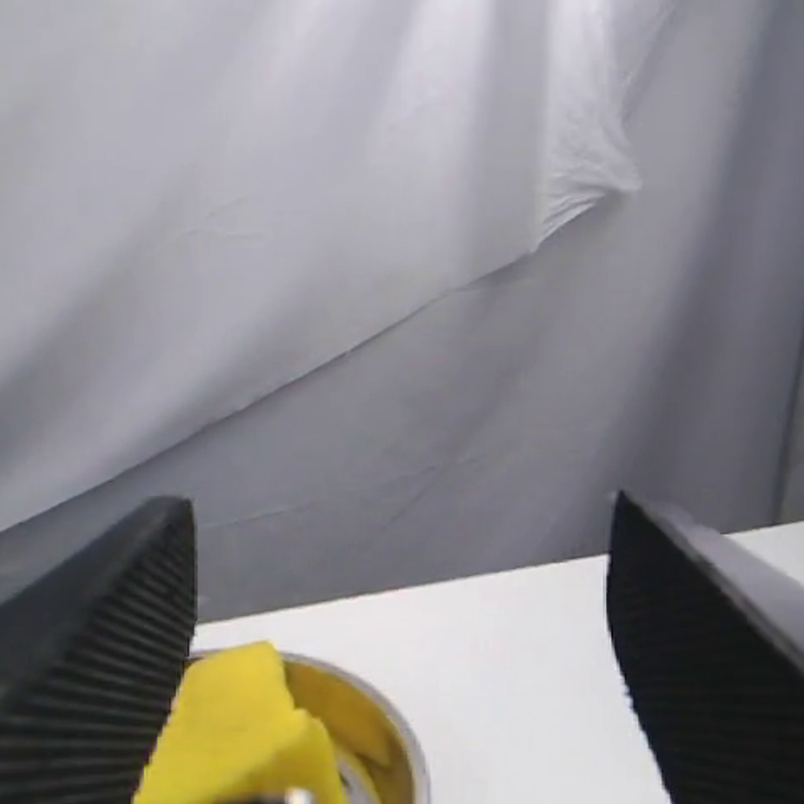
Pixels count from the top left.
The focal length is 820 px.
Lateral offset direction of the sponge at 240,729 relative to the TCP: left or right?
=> left
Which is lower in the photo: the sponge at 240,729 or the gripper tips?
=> the sponge at 240,729
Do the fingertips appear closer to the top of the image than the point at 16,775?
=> yes
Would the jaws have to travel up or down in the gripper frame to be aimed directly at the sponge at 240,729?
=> down
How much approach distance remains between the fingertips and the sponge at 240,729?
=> 209 mm
